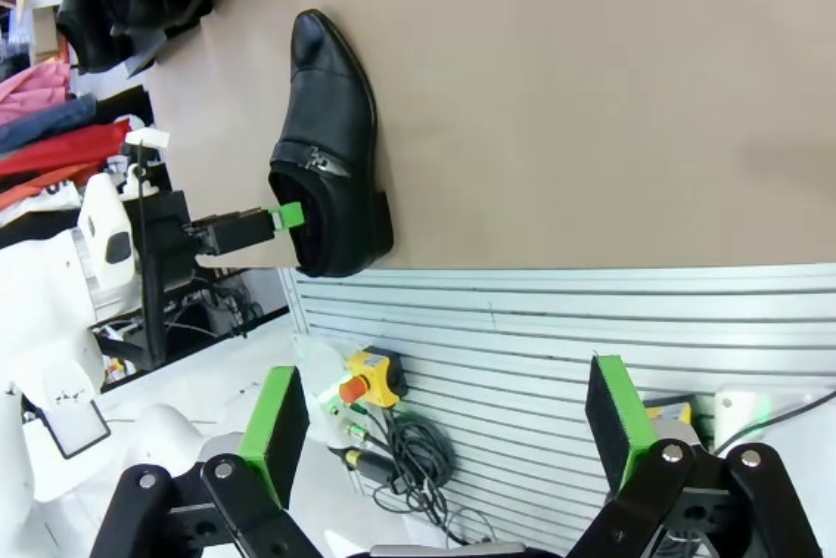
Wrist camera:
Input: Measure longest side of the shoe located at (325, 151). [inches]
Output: ~10.6 inches
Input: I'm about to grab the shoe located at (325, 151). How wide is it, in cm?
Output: ~10.0 centimeters
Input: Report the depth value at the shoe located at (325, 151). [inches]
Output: ~19.6 inches
